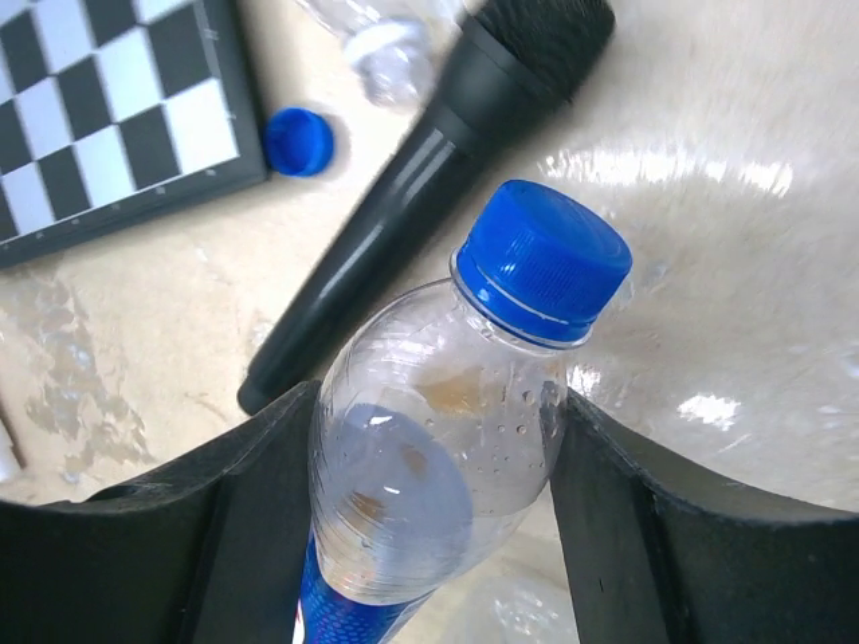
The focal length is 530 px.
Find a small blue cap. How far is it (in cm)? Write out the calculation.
Pixel: (299, 137)
Endpoints: (265, 142), (333, 142)
Size in pixels = 333 - 265 = 68 px
Physical size ~ 3.3 cm
Distance = focal length * physical size / size in pixels = 530 * 3.3 / 68 = 25.7 cm
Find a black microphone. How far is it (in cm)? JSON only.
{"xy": [524, 54], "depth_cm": 16.4}
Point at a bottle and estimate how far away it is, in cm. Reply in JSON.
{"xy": [436, 436], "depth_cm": 10.4}
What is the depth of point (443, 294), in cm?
11.0
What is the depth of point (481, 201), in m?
0.223
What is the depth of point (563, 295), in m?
0.092
